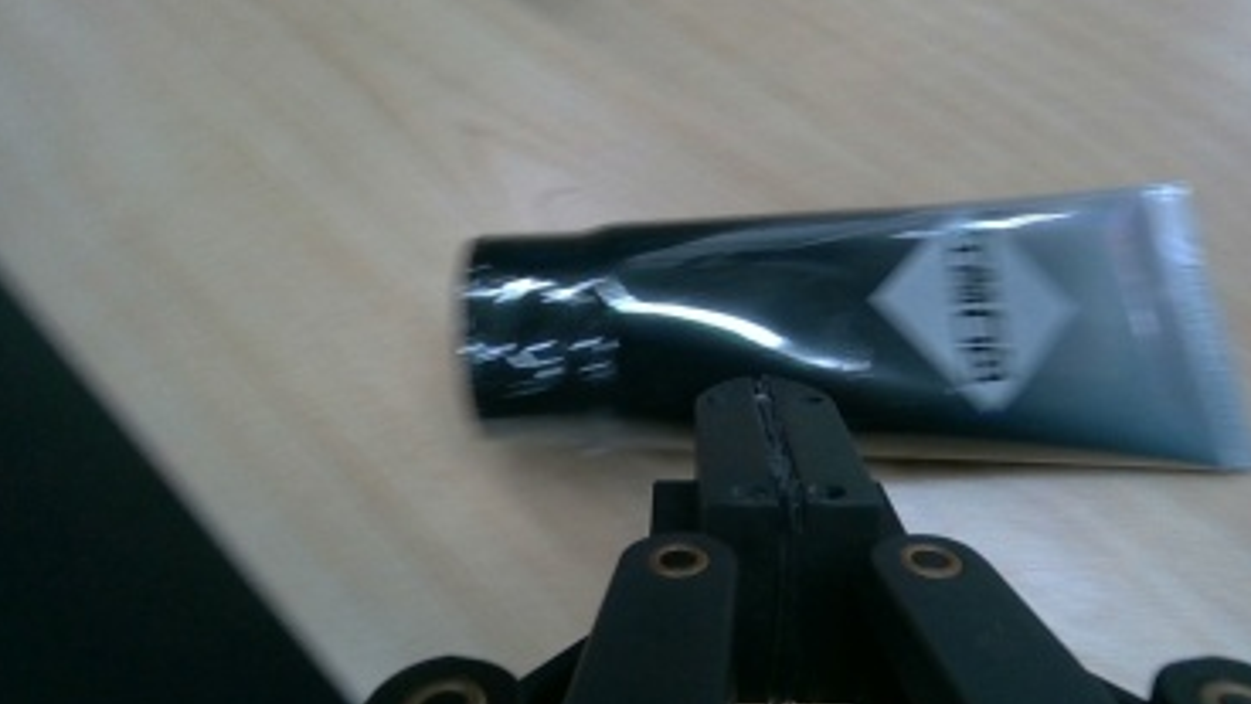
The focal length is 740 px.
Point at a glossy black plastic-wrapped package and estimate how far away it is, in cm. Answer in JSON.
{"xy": [1011, 321], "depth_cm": 13.3}
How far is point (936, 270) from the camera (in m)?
0.13
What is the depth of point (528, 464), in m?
0.15
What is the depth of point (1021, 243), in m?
0.14
